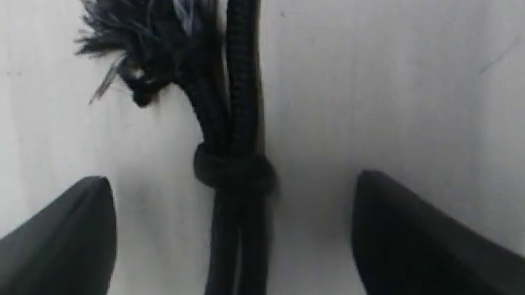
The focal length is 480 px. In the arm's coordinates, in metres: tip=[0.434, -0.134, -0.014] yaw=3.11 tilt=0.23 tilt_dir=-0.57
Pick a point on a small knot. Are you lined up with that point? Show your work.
Small knot: pixel (233, 168)
Where the gripper would land: (244, 217)
Gap right in the picture ~ -0.002 m
Gap up in the picture ~ 0.014 m
Picture right, in the arm's axes = (cos(yaw), sin(yaw)) = (cos(3.11), sin(3.11)) = (-1.000, 0.032)
Picture up, in the arm's axes = (-sin(yaw), cos(yaw)) = (-0.032, -1.000)
Move = gap right * picture right + gap up * picture up = -0.002 * (-1.000, 0.032) + 0.014 * (-0.032, -1.000) = (0.002, -0.014) m
Target = tip + move = (0.434, -0.134) + (0.002, -0.014) = (0.436, -0.148) m
Length of the move = sqrt(0.002**2 + (-0.014)**2) = 0.014 m
Lined up (within 0.02 m)? 0.014 < 0.02, so yes
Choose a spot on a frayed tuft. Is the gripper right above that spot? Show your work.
Frayed tuft: pixel (152, 7)
Where the gripper would land: (244, 217)
Gap right in the picture ~ -0.023 m
Gap up in the picture ~ 0.053 m
Picture right, in the arm's axes = (cos(yaw), sin(yaw)) = (cos(3.11), sin(3.11)) = (-1.000, 0.032)
Picture up, in the arm's axes = (-sin(yaw), cos(yaw)) = (-0.032, -1.000)
Move = gap right * picture right + gap up * picture up = -0.023 * (-1.000, 0.032) + 0.053 * (-0.032, -1.000) = (0.021, -0.054) m
Target = tip + move = (0.434, -0.134) + (0.021, -0.054) = (0.455, -0.188) m
Length of the move = sqrt(0.021**2 + (-0.054)**2) = 0.058 m
Lined up (within 0.02 m)? 0.058 >= 0.02, so no
